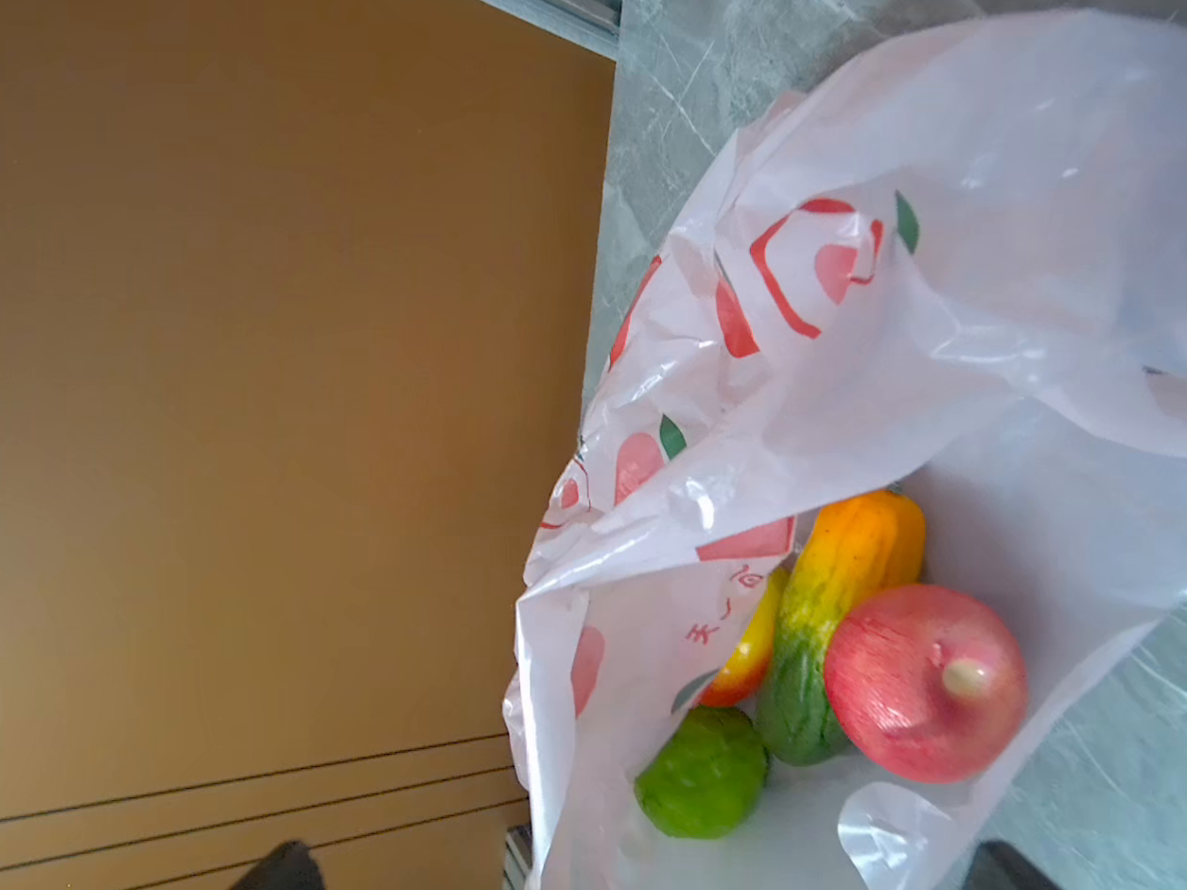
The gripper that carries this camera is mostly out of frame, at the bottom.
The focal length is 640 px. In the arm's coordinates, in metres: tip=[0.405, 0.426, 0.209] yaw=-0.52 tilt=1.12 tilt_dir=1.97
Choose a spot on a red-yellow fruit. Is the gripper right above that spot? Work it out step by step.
Red-yellow fruit: at (744, 649)
Where the gripper would land: (1173, 725)
Offset right in the picture ~ -0.147 m
Offset up in the picture ~ 0.014 m
Picture right, in the arm's axes = (cos(yaw), sin(yaw)) = (cos(-0.52), sin(-0.52)) = (0.868, -0.497)
Picture up, in the arm's axes = (-sin(yaw), cos(yaw)) = (0.497, 0.868)
Move = offset right * picture right + offset up * picture up = -0.147 * (0.868, -0.497) + 0.014 * (0.497, 0.868) = (-0.121, 0.085) m
New position = tip + move = (0.405, 0.426) + (-0.121, 0.085) = (0.284, 0.511) m
Length of the move = sqrt((-0.121)**2 + 0.085**2) = 0.148 m
Lined up (within 0.02 m)? 0.148 >= 0.02, so no
